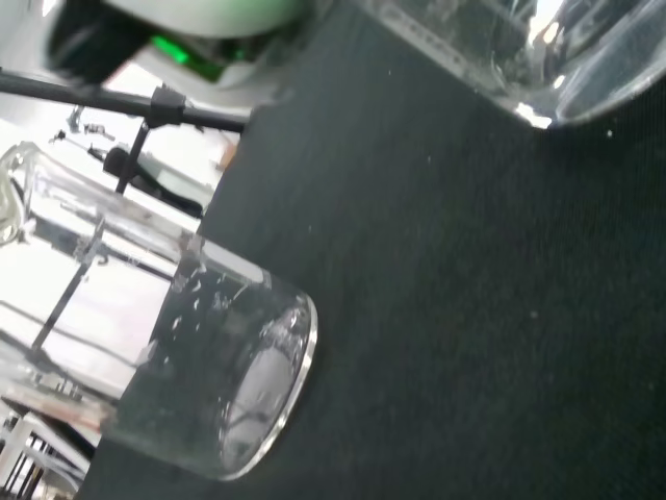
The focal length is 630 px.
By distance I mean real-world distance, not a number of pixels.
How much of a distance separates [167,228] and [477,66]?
0.11 m

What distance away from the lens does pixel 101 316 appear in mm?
166

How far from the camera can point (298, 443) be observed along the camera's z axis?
0.547 feet

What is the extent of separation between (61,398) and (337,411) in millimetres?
72

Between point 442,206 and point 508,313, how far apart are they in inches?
1.99

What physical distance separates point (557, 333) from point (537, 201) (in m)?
0.03

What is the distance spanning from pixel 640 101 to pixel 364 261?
0.304 ft

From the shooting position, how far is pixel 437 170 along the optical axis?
0.575 ft

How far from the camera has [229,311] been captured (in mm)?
185

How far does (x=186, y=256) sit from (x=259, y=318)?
2.8 centimetres

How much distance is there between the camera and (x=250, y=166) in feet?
1.58

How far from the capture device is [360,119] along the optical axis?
27.2 centimetres

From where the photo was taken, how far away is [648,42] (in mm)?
108

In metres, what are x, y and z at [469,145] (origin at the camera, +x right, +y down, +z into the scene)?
(0.035, -0.027, 0.165)

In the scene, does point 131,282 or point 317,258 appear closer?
point 131,282

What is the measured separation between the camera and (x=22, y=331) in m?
0.16

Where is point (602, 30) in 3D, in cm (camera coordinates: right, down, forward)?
(4.5, -3.7, 10.8)

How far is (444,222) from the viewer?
0.16 meters

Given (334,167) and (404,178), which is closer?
(404,178)

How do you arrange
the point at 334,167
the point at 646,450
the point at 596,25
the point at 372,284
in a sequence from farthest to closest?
the point at 334,167 > the point at 372,284 > the point at 596,25 > the point at 646,450

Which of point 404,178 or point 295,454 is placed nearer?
point 295,454

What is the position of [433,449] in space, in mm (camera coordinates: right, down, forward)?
(18, 36, 116)

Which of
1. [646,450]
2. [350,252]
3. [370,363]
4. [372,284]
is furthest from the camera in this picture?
[350,252]
